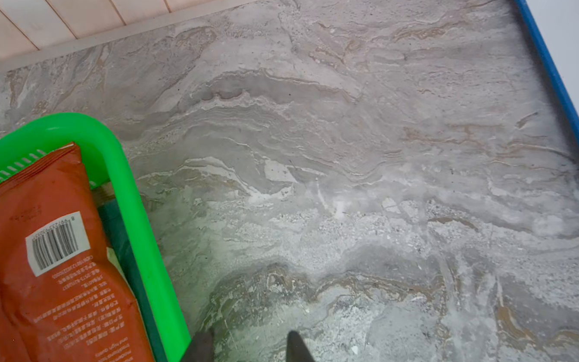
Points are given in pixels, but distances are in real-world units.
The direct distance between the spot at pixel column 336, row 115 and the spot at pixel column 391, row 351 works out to 206 mm.
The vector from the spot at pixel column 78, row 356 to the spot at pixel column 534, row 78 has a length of 460 mm.
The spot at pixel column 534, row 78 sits 313 mm from the camera.
